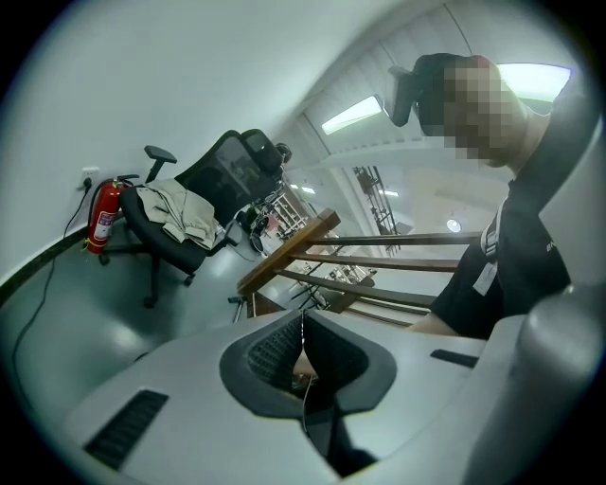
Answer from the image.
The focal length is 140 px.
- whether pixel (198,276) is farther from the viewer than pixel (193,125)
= yes
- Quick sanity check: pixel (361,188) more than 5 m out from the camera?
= no
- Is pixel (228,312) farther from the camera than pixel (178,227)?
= yes
